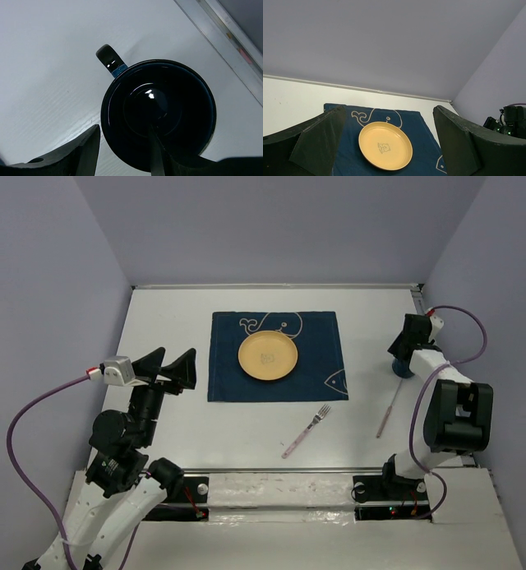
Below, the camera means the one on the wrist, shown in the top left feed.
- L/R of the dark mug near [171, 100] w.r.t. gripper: Right
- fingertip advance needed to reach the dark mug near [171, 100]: 1.1 in
